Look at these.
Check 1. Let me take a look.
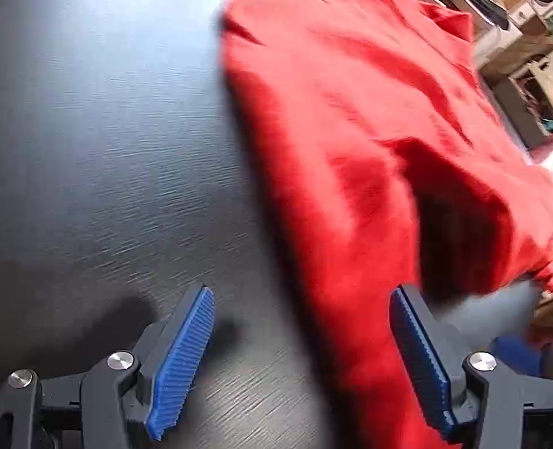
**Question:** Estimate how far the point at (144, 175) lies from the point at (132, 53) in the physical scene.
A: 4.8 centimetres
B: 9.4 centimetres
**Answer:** B

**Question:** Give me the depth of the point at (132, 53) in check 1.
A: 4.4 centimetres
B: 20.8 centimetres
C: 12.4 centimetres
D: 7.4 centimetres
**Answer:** B

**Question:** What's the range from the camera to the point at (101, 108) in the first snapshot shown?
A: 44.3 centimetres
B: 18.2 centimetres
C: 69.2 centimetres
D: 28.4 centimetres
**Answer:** B

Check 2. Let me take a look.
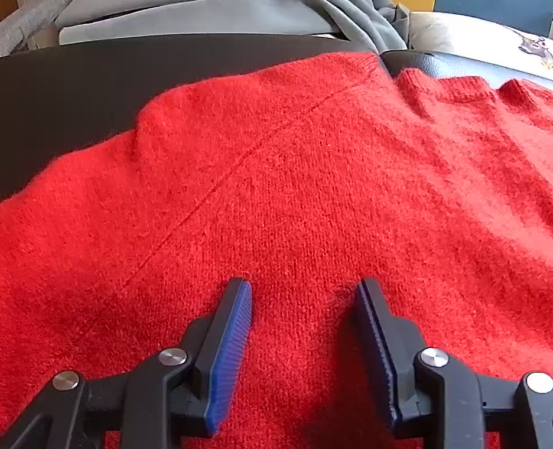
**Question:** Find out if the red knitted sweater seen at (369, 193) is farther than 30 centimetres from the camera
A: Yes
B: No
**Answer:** B

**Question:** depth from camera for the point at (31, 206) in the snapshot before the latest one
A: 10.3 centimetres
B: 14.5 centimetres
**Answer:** B

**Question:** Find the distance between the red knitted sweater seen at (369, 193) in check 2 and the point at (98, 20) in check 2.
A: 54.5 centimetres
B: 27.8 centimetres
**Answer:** A

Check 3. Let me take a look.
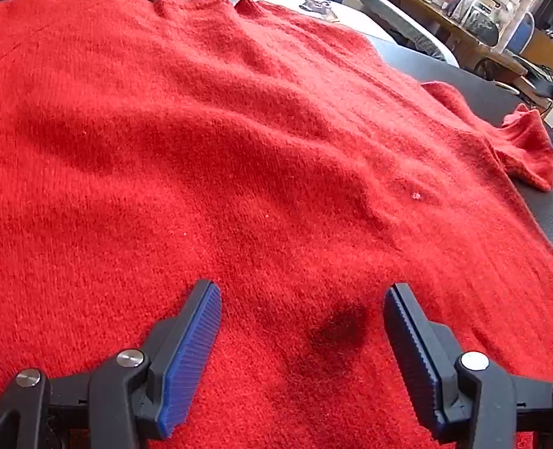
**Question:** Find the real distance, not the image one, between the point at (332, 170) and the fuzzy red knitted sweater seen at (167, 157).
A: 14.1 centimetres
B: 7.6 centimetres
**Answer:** B

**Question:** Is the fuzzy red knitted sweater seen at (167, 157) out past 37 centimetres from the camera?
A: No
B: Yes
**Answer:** A

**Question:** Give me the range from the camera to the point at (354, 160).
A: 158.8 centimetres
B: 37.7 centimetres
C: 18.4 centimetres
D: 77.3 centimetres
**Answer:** C

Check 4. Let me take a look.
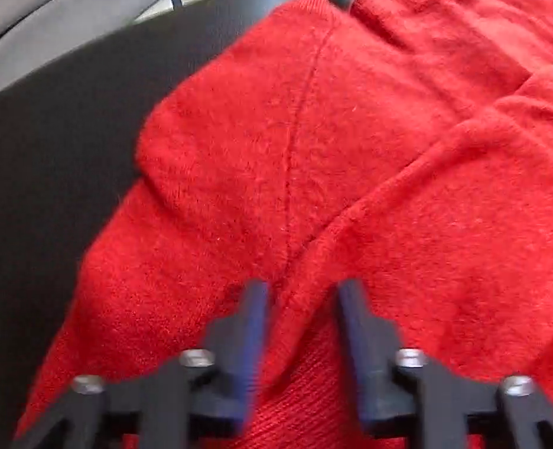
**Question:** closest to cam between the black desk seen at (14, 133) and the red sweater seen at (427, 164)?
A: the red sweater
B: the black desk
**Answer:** A

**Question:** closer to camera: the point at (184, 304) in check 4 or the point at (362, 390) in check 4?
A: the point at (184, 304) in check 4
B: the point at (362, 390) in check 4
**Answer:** B

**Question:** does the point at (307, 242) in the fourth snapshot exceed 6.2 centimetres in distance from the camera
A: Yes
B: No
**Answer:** A

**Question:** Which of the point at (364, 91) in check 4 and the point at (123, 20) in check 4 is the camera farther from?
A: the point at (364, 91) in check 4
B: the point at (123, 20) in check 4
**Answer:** B

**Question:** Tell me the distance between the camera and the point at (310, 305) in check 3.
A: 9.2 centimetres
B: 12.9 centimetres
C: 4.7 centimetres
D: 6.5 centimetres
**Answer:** B

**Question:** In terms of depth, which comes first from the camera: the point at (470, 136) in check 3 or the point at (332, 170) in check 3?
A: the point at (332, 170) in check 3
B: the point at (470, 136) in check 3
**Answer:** A

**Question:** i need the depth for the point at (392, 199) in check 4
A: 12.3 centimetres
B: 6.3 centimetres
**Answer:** A

